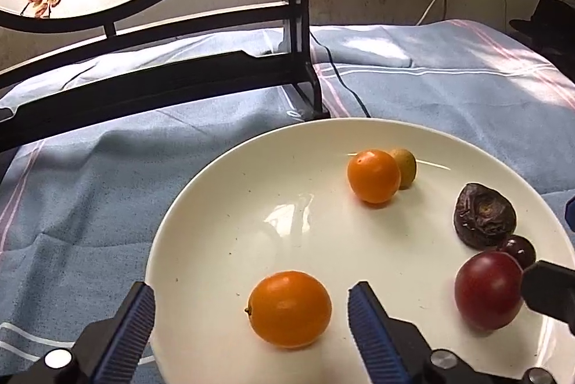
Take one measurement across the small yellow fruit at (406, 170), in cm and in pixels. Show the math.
True size ~ 2.9 cm
Endpoints: (401, 147), (410, 187)
Size in pixels = sqrt((410 - 401)**2 + (187 - 147)**2) = 41 px
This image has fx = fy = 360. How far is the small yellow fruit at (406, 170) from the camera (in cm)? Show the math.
Depth = focal length * true size / size in pixels = 360 * 2.9 / 41 = 25.5 cm
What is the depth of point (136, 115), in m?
0.361
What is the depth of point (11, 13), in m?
0.227
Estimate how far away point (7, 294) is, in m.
0.206
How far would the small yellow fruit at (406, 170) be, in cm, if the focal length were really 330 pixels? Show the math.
Depth = focal length * true size / size in pixels = 330 * 2.9 / 41 = 23.3 cm
